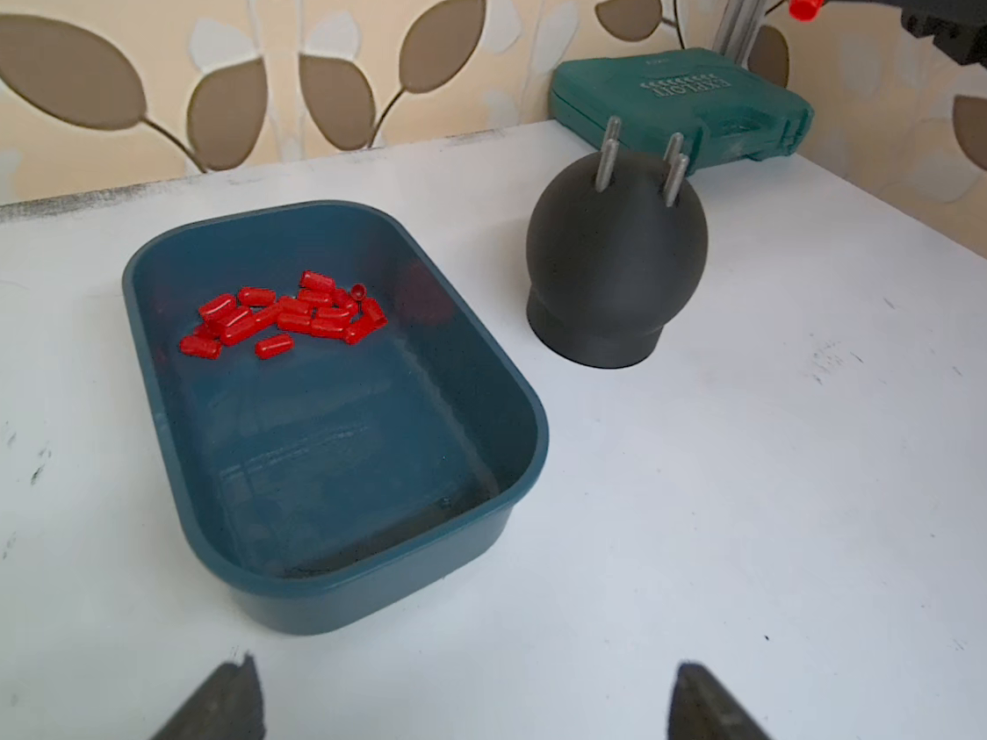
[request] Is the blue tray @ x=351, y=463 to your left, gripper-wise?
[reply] Yes.
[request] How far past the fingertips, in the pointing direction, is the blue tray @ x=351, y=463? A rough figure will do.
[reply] 21 centimetres.
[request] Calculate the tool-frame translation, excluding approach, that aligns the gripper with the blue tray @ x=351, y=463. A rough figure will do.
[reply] Left by 6 centimetres, down by 11 centimetres.
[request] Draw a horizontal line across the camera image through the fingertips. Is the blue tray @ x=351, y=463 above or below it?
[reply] Above.
